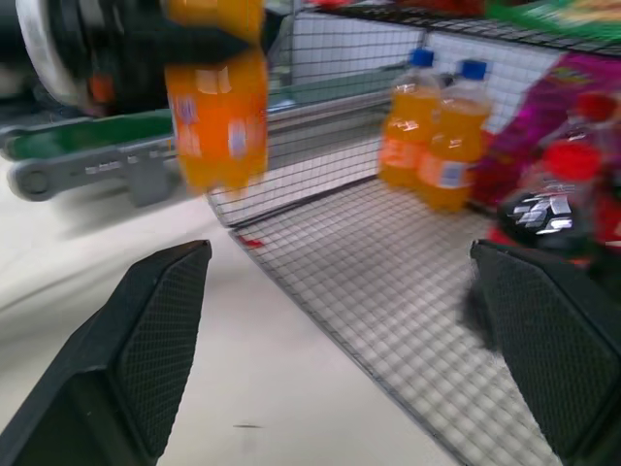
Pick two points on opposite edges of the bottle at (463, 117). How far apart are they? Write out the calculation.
Real span ≈ 15.6 cm
Edge pixels: (435, 208), (481, 62)
Span in the image = √((481 − 435)² + (208 − 62)²) = 153 px
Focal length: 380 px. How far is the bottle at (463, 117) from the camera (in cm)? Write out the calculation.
Depth = focal length × real span / span in the image = 380 × 15.6 / 153 = 38.7 cm
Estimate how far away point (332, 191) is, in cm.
47.7
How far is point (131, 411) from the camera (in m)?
0.060
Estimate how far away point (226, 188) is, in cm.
25.9
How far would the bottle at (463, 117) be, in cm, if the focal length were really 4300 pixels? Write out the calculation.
Depth = focal length × real span / span in the image = 4300 × 15.6 / 153 = 438.4 cm
